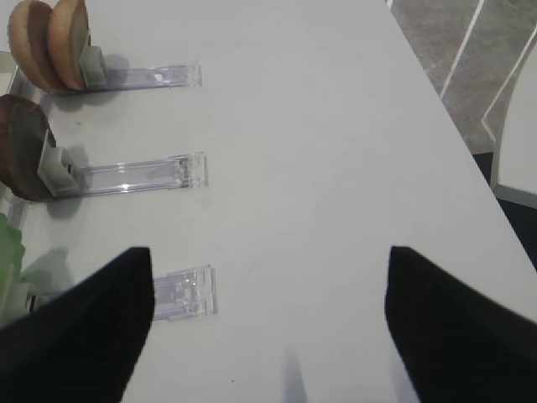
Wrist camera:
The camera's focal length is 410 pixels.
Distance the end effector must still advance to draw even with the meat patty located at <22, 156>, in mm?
About 173 mm
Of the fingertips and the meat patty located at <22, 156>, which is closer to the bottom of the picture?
The fingertips
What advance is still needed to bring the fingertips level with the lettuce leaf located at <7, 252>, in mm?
About 118 mm
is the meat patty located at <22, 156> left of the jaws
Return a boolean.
True
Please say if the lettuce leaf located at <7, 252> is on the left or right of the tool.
Left
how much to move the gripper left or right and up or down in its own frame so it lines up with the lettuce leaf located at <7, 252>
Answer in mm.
Left 160 mm, then down 61 mm
